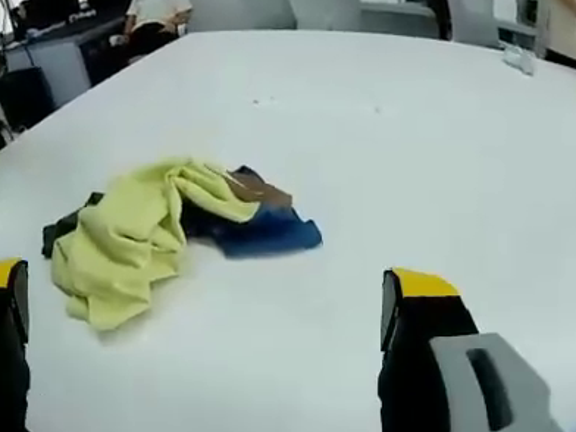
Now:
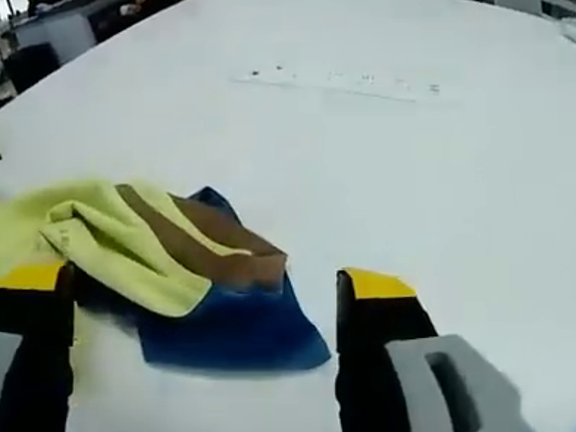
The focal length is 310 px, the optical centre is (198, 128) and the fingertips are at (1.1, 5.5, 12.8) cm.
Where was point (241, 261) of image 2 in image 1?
[270, 195]
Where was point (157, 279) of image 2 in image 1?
[231, 204]
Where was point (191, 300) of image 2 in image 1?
[251, 211]
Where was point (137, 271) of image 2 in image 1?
[218, 201]
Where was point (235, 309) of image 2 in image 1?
[271, 219]
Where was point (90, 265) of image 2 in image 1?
[197, 198]
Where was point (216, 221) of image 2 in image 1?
[251, 181]
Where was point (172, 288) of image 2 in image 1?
[241, 207]
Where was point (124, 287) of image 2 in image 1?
[215, 208]
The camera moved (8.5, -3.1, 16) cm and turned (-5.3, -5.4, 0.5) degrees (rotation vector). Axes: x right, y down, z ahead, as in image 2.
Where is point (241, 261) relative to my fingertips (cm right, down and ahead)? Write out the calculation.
Match in image 1: (270, 195)
Lens distortion: small
Corrected for the turn = (270, 195) rotated by (5.3, 5.4, -0.5) degrees = (301, 166)
Shift in y = 166 - 261 = -95 px
Pixels from centre = 166 - 128 = 38 px
Depth = (focal length · move down - pixels from centre · move ahead) / shift = (310 · (-3.1) - 38 · 16) / (-95) = (-961 - 608) / (-95) = -1569 / (-95) = 16.5 cm
Right of the camera ≈ 2.5 cm
Down from the camera ≈ 7.6 cm
From the fingertips = (right, down, depth) - fingertips = (2.5, 7.6, 16.5) - (1.1, 5.5, 12.8) = (1.4, 2.1, 3.7) cm
Is that point where the fingertips would close? no
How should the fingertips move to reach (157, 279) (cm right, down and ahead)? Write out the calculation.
Match in image 1: (231, 204)
Lens distortion: significant, but it mostly cancels in the depth
Corrected for the turn = (231, 204) rotated by (5.3, 5.4, -0.5) degrees = (261, 175)
Shift in x = 261 - 157 = 104 px
Pixels from centre = 261 - 198 = 63 px
Depth = (focal length · move right - pixels from centre · move ahead) / shift = (310 · 8.5 - 63 · 16) / 104 = (2635 - 1008) / 104 = 1627 / 104 = 15.6 cm
Right of the camera ≈ -2.2 cm
Down from the camera ≈ 8.3 cm
From the fingertips = (right, down, depth) - fingertips = (-2.2, 8.3, 15.6) - (1.1, 5.5, 12.8) = (-3.3, 2.8, 2.8) cm
Is that point where the fingertips would close? no
